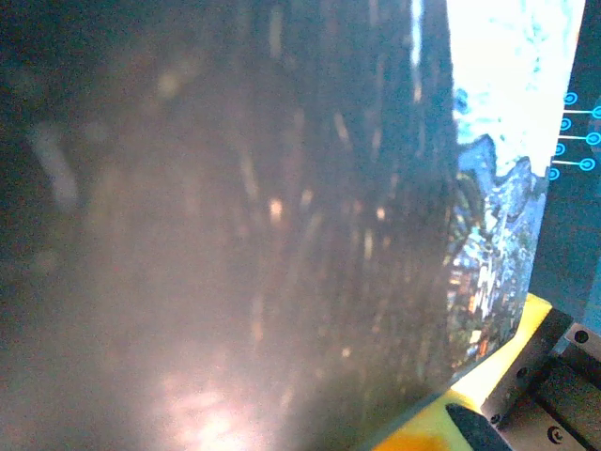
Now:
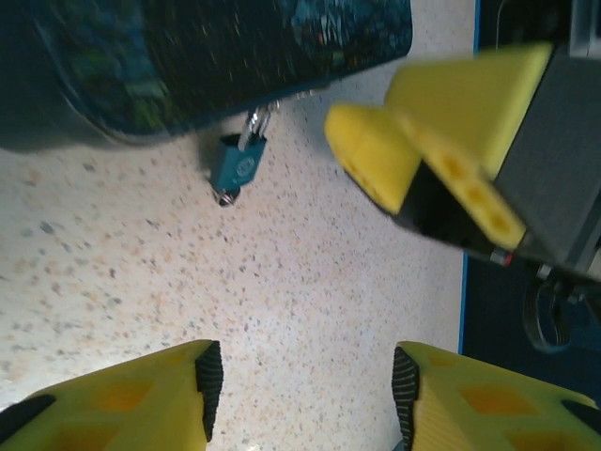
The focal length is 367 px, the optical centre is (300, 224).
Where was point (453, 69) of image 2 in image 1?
out of view
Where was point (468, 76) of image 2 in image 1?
out of view
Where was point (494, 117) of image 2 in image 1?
out of view
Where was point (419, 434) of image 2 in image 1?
on the gripper
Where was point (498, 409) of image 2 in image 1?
on the gripper
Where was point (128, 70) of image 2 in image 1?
moved
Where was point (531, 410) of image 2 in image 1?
on the gripper
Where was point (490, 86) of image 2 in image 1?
out of view
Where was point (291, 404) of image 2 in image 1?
out of view
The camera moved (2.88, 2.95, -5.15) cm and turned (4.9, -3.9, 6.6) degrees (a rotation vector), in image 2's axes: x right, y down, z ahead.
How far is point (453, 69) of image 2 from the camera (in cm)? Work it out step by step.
Match in image 1: out of view, so can't triangulate
Depth ~ 10.0 cm
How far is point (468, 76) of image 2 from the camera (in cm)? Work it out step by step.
Match in image 1: out of view, so can't triangulate
Depth ~ 9.8 cm
